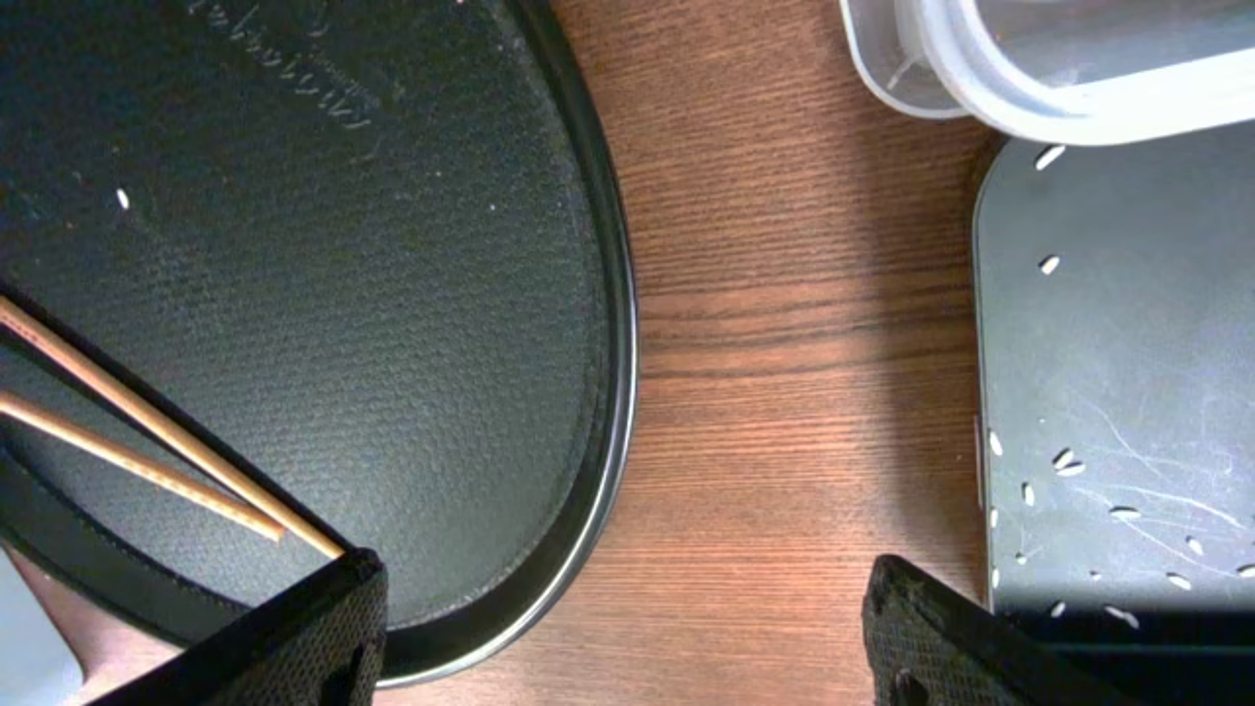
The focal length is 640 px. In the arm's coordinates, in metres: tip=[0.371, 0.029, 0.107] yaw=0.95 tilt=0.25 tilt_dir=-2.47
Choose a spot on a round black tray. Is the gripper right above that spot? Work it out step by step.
Round black tray: at (316, 238)
Spot straight below the gripper: (712, 336)
Offset right in the image ≈ -0.136 m
Offset up in the image ≈ 0.025 m
Image right, in the arm's axes = (cos(yaw), sin(yaw)) = (cos(0.95), sin(0.95)) = (0.582, 0.813)
Image up, in the arm's axes = (-sin(yaw), cos(yaw)) = (-0.813, 0.582)
Move = offset right · image right + offset up · image up = -0.136 · (0.582, 0.813) + 0.025 · (-0.813, 0.582) = (-0.099, -0.096) m
Target = tip + move = (0.371, 0.029) + (-0.099, -0.096) = (0.272, -0.067) m
Distance to move = √((-0.099)² + (-0.096)²) = 0.138 m
Lined up (within 0.02 m)? 0.138 ≥ 0.02, so no
